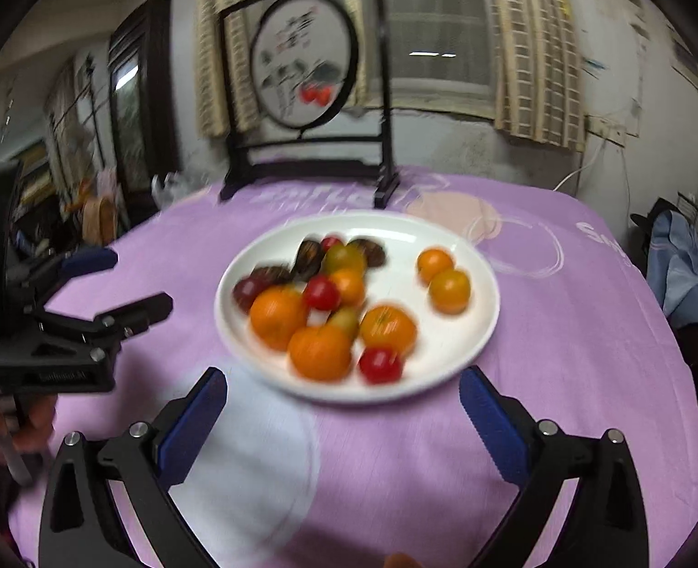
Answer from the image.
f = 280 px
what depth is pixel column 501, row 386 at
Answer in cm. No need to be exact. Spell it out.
Eighteen centimetres
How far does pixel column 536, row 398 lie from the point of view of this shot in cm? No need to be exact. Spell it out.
Sixteen centimetres
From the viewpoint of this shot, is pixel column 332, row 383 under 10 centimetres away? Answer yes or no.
No
